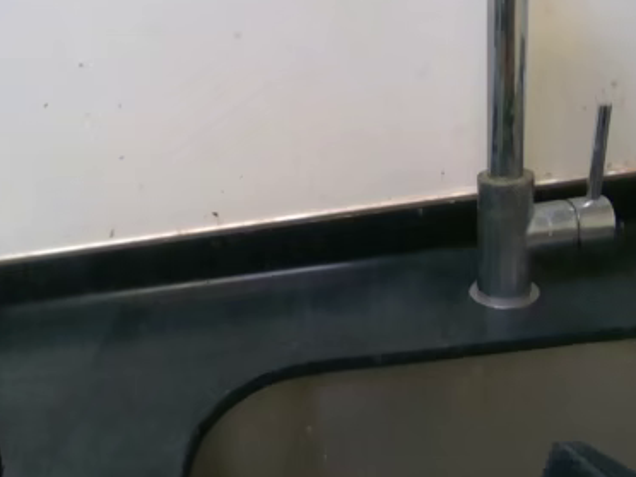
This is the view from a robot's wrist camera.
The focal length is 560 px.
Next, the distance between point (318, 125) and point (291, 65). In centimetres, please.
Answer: 5.2 centimetres
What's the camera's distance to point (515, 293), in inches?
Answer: 15.8 inches
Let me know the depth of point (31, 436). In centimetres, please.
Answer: 34.6 centimetres
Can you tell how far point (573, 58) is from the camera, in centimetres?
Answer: 45.1 centimetres
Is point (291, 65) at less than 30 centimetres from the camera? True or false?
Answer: false
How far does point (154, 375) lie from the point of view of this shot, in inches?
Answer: 15.2 inches
